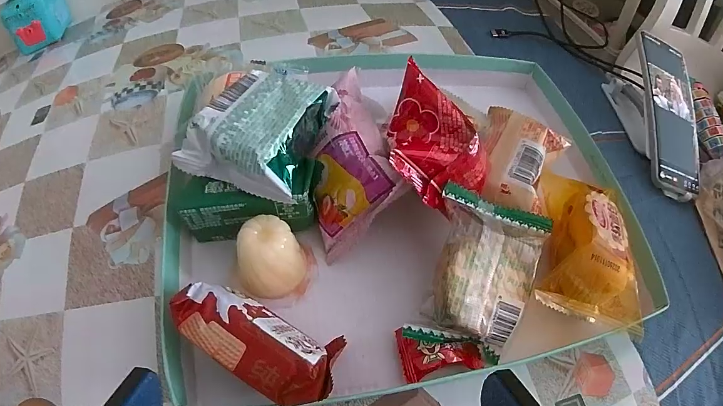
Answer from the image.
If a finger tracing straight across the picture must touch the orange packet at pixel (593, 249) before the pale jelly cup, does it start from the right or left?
right
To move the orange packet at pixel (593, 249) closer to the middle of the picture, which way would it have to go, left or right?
left
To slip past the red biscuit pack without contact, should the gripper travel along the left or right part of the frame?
right
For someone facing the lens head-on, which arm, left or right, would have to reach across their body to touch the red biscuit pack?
left
